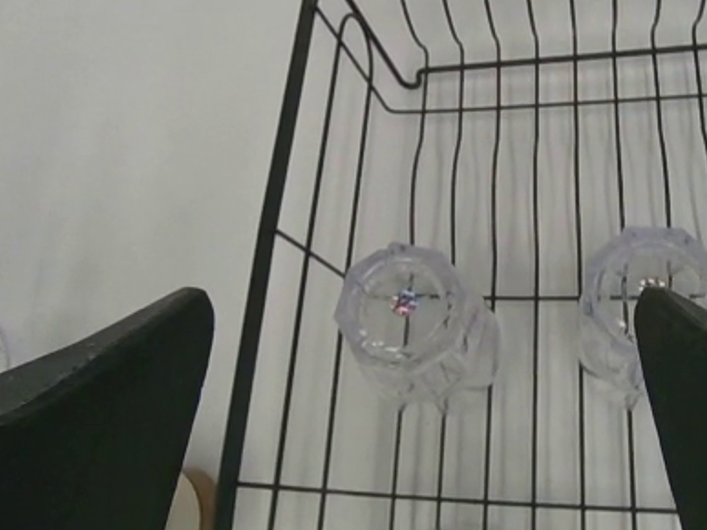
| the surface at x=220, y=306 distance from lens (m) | 0.517 |
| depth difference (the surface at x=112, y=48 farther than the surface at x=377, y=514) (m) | 0.203 |
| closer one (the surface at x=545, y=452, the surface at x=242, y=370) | surface at x=242, y=370 |
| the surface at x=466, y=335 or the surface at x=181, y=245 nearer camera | surface at x=466, y=335 |
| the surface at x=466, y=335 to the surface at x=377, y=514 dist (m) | 0.146 |
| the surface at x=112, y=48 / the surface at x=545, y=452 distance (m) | 0.493 |
